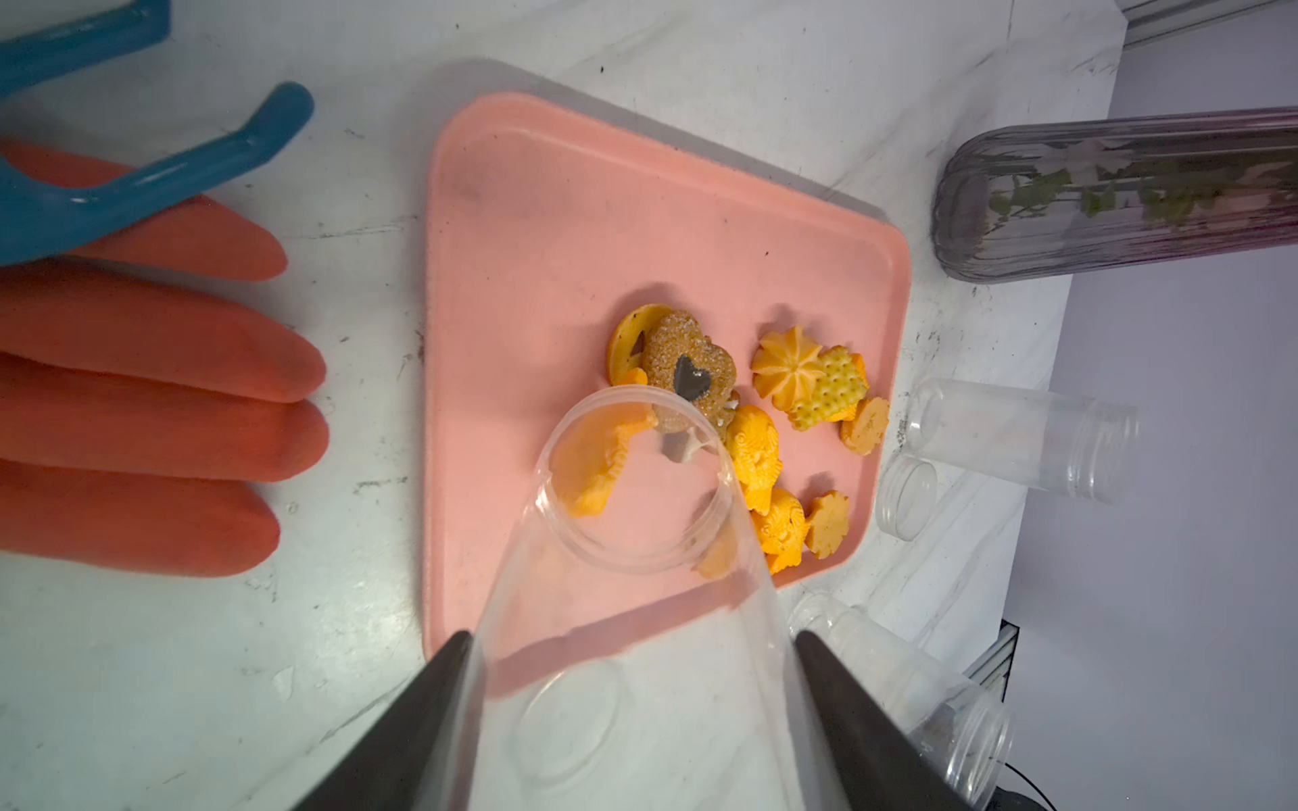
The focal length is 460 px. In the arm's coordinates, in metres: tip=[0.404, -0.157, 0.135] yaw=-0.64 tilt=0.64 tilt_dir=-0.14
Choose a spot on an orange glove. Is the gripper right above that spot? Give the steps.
Orange glove: at (155, 386)
Where the gripper would land: (639, 658)
Offset right in the image ≈ -0.088 m
Offset up in the image ≈ 0.049 m
Image right, in the arm's axes = (cos(yaw), sin(yaw)) = (cos(-0.64), sin(-0.64)) = (0.802, -0.597)
Image up, in the arm's axes = (-sin(yaw), cos(yaw)) = (0.597, 0.802)
Move = offset right × image right + offset up × image up = -0.088 × (0.802, -0.597) + 0.049 × (0.597, 0.802) = (-0.041, 0.092) m
Goal = tip + move = (0.404, -0.157) + (-0.041, 0.092) = (0.363, -0.065) m
Distance to move = √((-0.041)² + 0.092²) = 0.101 m
Lined up (within 0.02 m)? 0.101 ≥ 0.02, so no
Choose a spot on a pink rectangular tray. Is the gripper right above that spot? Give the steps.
Pink rectangular tray: at (583, 224)
Where the gripper would land: (639, 658)
Offset right in the image ≈ 0.043 m, ignoring height (the point only appears left of the landing spot because of the viewpoint)
Offset up in the image ≈ 0.100 m
Image right, in the arm's axes = (cos(yaw), sin(yaw)) = (cos(-0.64), sin(-0.64)) = (0.802, -0.597)
Image up, in the arm's axes = (-sin(yaw), cos(yaw)) = (0.597, 0.802)
Move = offset right × image right + offset up × image up = 0.043 × (0.802, -0.597) + 0.100 × (0.597, 0.802) = (0.094, 0.055) m
Goal = tip + move = (0.404, -0.157) + (0.094, 0.055) = (0.498, -0.102) m
Distance to move = √(0.094² + 0.055²) = 0.109 m
Lined up (within 0.02 m)? 0.109 ≥ 0.02, so no
